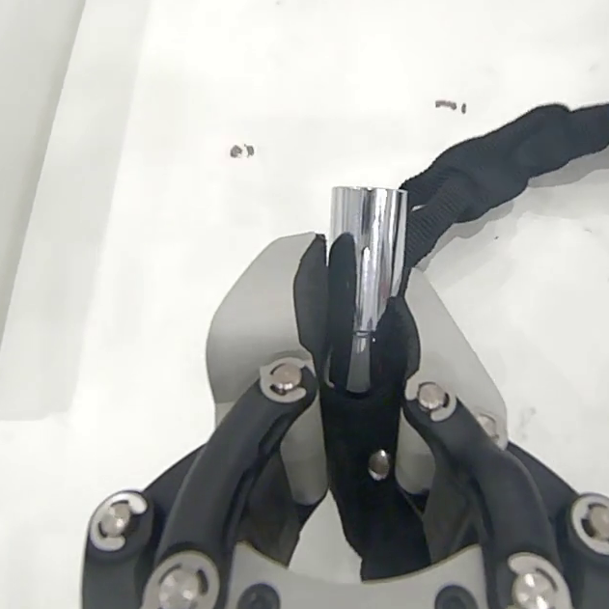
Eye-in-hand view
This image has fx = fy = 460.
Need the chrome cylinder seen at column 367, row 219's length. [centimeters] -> 4.9
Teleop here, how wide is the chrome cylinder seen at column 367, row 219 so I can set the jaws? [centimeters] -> 1.6
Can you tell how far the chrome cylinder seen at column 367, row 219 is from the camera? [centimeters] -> 11.0
